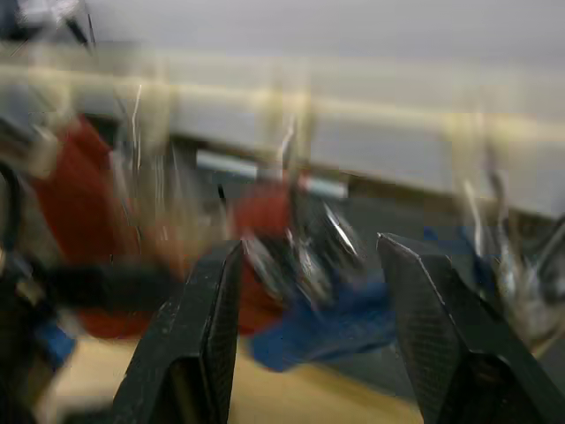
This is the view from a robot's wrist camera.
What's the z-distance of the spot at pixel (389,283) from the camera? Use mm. About 93 millimeters
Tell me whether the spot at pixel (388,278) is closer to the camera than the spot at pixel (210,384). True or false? False
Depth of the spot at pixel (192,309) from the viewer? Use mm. About 66 millimeters
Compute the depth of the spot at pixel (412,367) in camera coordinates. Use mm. About 76 millimeters
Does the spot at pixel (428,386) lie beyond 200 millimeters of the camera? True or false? False
